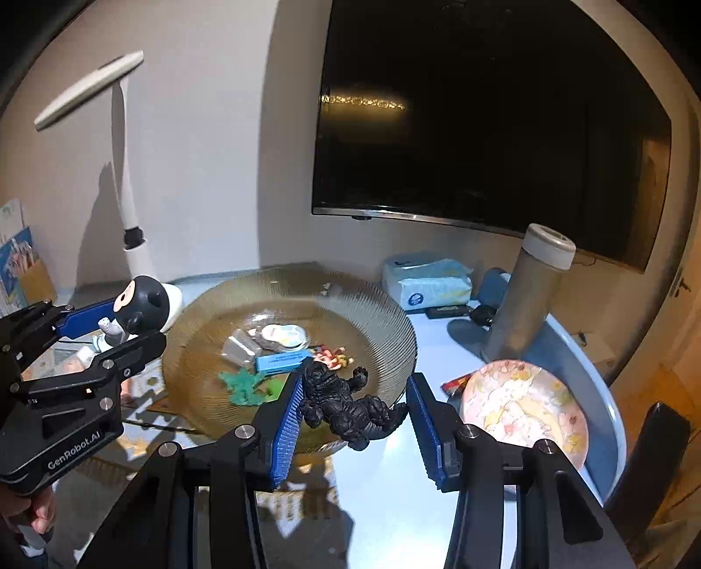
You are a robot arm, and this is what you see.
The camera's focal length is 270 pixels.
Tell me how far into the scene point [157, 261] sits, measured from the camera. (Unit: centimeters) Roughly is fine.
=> ~41 centimeters
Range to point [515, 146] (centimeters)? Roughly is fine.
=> ~27 centimeters
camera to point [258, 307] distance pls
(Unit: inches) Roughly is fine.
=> ~14 inches
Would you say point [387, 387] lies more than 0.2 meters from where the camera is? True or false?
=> true
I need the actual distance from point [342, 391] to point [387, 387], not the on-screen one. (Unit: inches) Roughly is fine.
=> ~7 inches
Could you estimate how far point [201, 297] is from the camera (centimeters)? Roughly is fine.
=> ~30 centimeters
